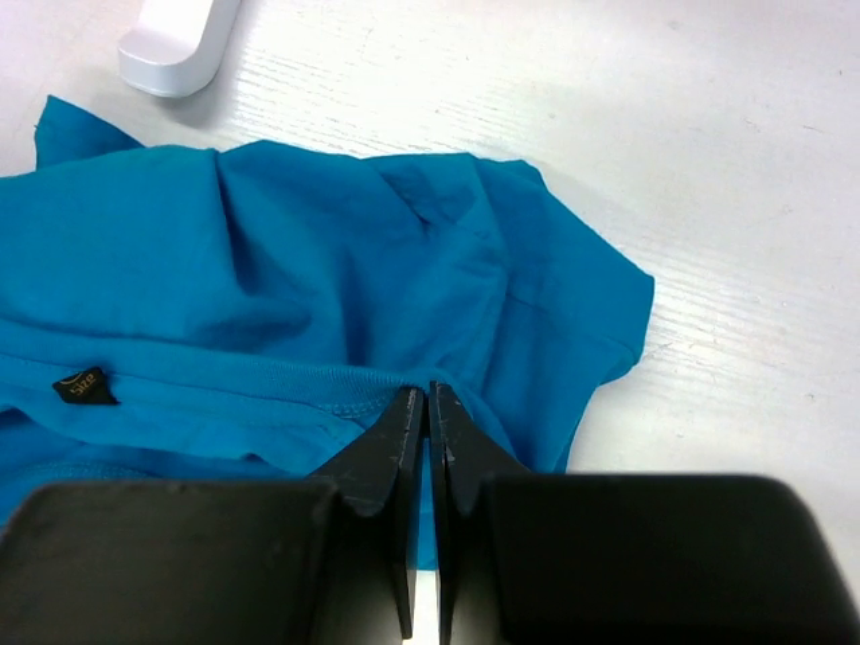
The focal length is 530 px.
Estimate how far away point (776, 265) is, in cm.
21.6
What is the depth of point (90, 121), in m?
0.220
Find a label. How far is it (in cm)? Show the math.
Location: (85, 387)
Endpoints: (53, 386), (109, 386)
Apparent span = 109 − 53 = 56 px
Real span ≈ 1.8 cm
Depth = focal length × real span ÷ apparent span = 530 × 1.8 ÷ 56 = 17.0 cm
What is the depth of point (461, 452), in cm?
9.3
